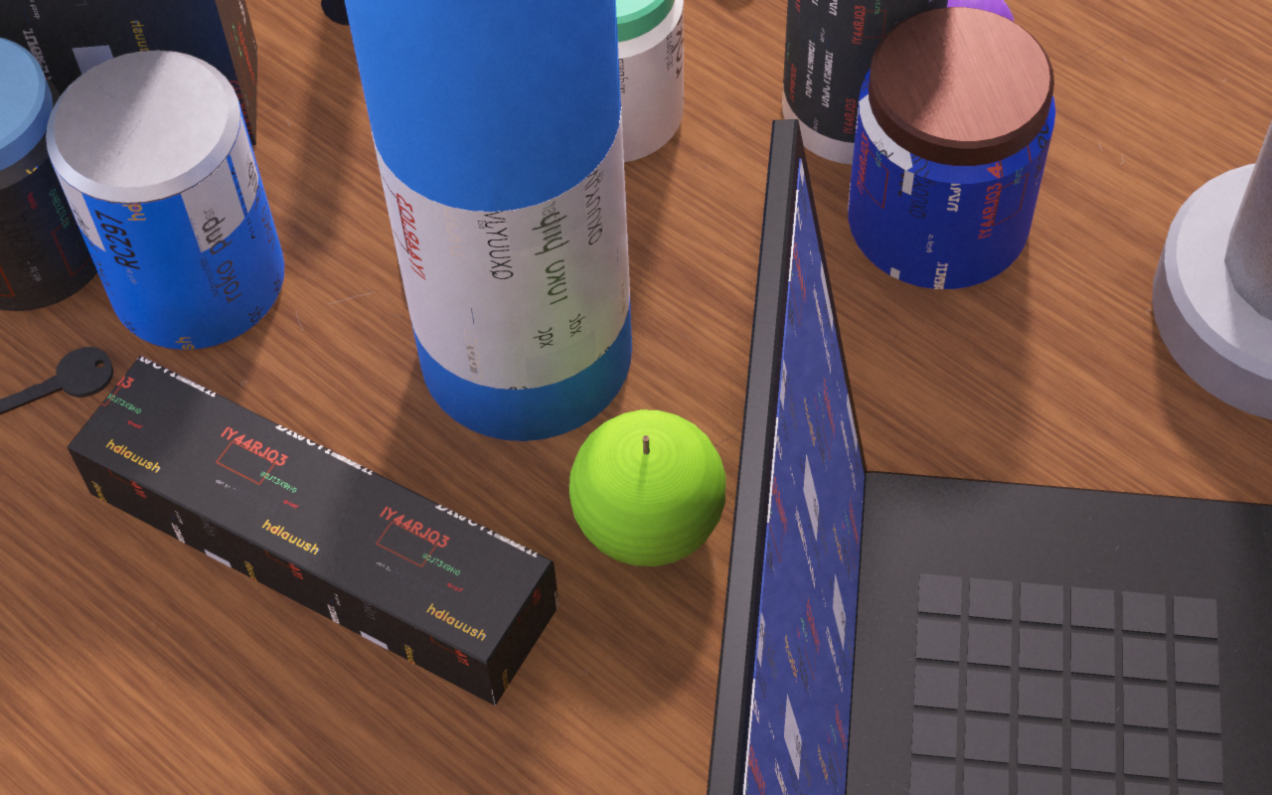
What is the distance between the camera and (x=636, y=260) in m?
0.89

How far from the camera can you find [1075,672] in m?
0.77

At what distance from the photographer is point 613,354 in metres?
0.83

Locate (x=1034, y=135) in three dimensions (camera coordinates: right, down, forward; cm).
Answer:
(15.4, -10.1, 81.1)

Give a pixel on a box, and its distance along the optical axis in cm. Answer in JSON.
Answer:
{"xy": [318, 528], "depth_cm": 78.4}

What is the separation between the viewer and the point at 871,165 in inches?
32.87

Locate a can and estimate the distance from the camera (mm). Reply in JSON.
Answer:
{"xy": [168, 198], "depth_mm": 783}

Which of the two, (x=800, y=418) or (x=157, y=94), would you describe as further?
(x=157, y=94)

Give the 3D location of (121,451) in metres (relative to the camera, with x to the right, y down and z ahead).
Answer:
(-0.197, 0.021, 0.803)

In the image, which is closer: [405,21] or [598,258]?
[405,21]

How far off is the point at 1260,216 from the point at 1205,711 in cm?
18.8

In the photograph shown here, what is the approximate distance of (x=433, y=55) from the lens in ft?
2.13

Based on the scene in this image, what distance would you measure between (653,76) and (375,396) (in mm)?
176

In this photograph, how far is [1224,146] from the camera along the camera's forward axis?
91.6 cm

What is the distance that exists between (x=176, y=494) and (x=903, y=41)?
331 millimetres

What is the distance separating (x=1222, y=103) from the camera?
0.93 m

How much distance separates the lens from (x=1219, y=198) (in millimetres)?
858

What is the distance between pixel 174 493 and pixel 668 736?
0.680 feet

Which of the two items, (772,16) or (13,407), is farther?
(772,16)
